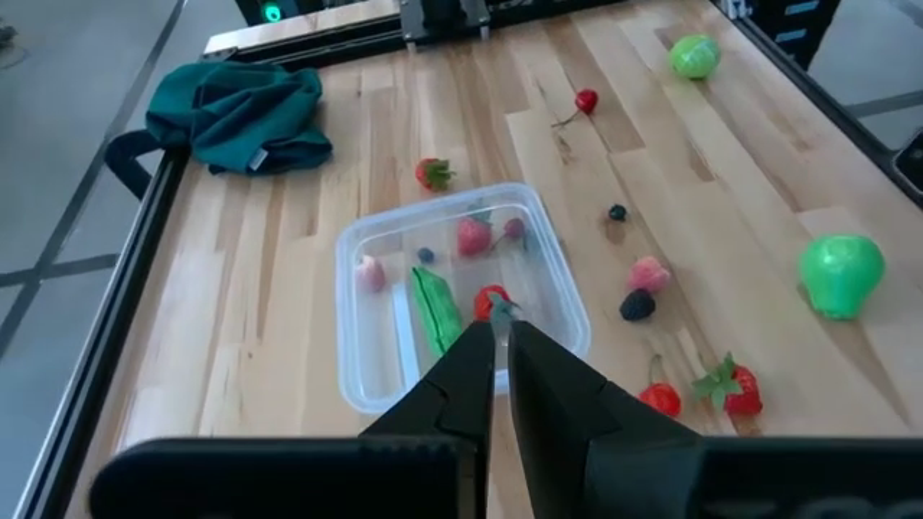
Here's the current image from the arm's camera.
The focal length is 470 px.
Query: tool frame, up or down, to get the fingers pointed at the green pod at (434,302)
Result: Shift down.
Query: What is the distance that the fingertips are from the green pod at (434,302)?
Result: My estimate: 29.2cm.
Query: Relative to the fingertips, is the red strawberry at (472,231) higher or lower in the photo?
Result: The red strawberry at (472,231) is higher in the photo.
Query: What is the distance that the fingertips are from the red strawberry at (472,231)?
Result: My estimate: 34.5cm.
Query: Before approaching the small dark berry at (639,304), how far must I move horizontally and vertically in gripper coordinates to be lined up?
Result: Shift 12.8cm right and 10.2cm down.
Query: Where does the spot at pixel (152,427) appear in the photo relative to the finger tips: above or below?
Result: The spot at pixel (152,427) appears below the finger tips in the photo.
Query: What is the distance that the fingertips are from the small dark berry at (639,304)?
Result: My estimate: 29.1cm.
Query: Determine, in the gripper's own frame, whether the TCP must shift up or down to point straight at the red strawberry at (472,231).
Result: Move the gripper down.
